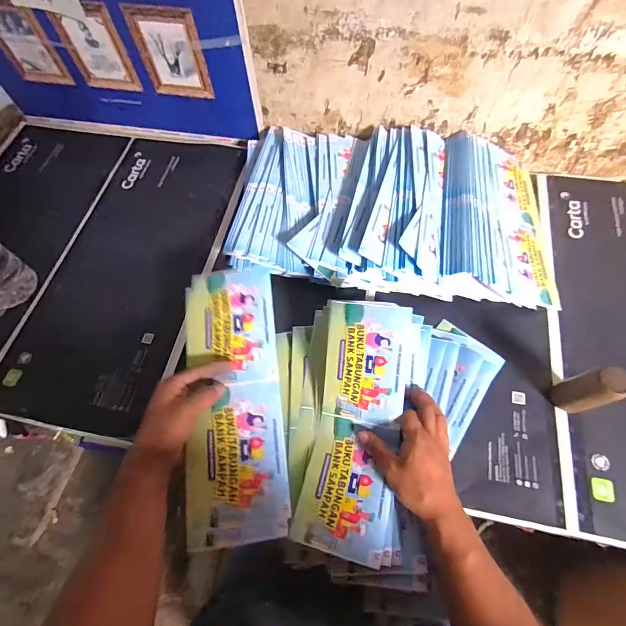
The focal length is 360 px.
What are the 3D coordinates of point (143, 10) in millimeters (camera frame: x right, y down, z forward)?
(-278, -496, 588)

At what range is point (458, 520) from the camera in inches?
15.09

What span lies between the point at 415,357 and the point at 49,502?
4.506ft

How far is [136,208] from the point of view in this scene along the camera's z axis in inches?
27.81

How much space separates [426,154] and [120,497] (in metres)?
0.671

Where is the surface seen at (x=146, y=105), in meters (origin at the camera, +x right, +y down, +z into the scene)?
(-0.348, -0.432, 0.748)

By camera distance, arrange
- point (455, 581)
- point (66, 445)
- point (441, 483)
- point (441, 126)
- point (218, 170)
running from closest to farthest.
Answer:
point (455, 581) → point (441, 483) → point (441, 126) → point (218, 170) → point (66, 445)

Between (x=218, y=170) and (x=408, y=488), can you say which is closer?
(x=408, y=488)

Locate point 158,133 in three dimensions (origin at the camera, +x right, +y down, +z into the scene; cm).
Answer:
(-33.5, -39.0, 77.8)

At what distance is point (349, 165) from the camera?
2.200 ft

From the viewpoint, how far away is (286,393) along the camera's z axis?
0.514m

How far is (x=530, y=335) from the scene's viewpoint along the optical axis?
0.556 m

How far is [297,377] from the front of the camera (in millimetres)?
527

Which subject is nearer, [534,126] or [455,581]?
[455,581]

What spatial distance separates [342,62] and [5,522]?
65.77 inches

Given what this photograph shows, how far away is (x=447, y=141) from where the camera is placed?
677mm

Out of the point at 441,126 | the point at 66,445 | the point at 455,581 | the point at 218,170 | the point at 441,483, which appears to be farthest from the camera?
the point at 66,445

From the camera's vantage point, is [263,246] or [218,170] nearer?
[263,246]

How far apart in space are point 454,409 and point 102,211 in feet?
2.374

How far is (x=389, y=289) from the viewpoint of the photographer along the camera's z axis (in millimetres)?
590

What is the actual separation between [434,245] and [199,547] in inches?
20.00

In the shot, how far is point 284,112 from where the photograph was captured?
696 millimetres

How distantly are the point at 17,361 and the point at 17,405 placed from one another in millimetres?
72
